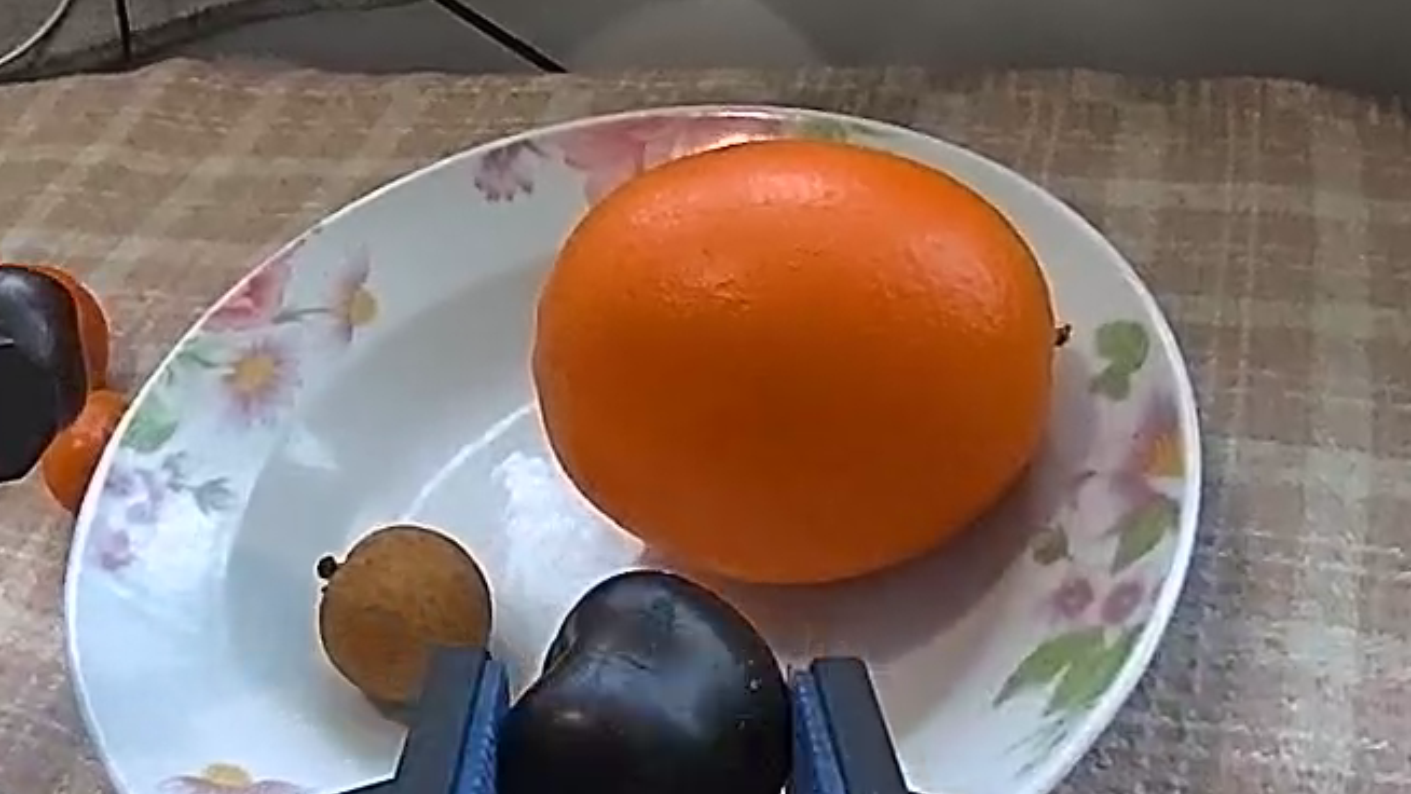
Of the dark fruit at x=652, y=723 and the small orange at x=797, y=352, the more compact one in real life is the dark fruit.
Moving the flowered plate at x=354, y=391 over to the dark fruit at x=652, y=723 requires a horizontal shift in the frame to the right.
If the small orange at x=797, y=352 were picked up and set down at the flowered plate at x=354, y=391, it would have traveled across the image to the left.
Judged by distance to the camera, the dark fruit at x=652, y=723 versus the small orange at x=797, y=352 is closer.
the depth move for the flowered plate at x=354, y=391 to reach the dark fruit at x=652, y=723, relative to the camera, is closer
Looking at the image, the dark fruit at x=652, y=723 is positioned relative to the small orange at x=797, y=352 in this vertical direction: down.
